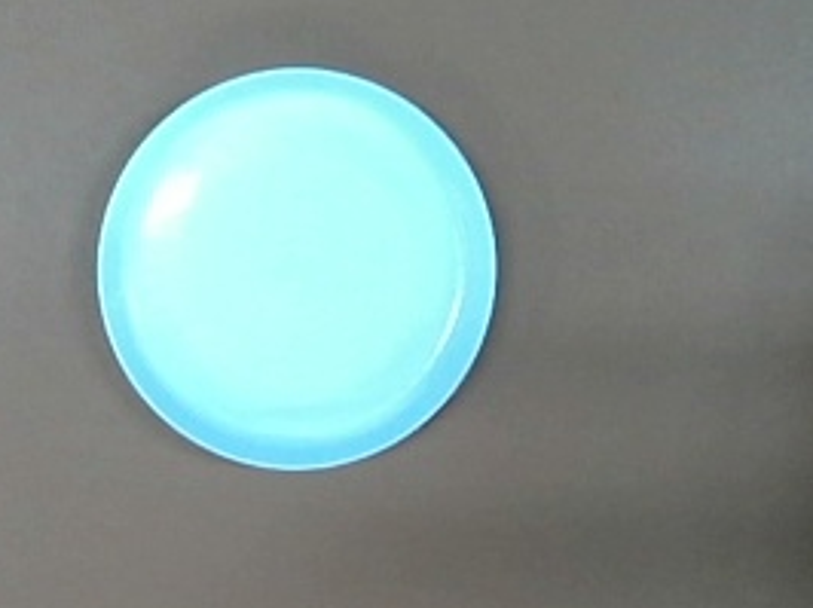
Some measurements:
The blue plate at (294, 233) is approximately 19 cm in width.
